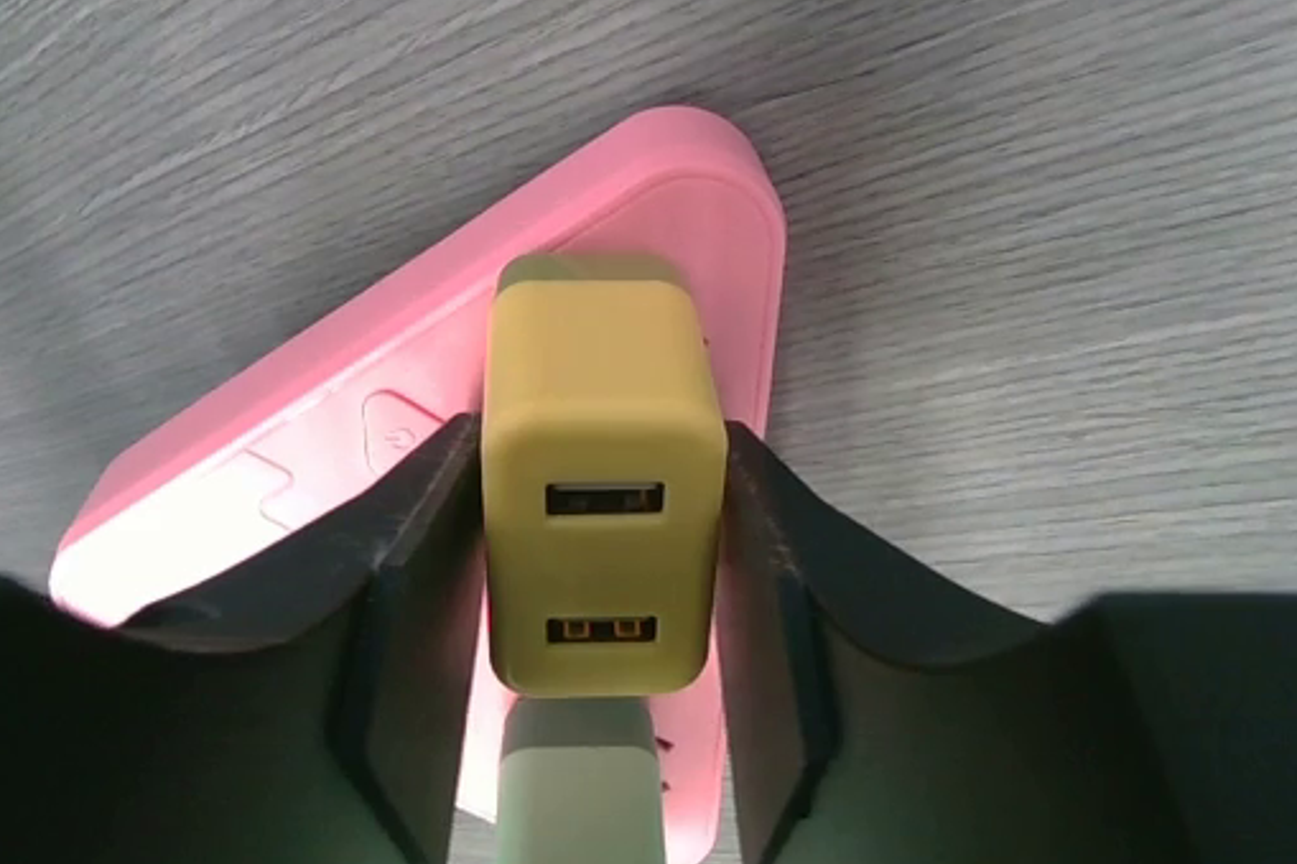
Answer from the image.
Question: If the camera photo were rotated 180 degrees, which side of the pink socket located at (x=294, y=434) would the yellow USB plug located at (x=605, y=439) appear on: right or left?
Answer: left

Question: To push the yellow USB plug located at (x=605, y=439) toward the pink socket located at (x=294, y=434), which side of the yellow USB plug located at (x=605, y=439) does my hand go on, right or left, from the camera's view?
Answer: right

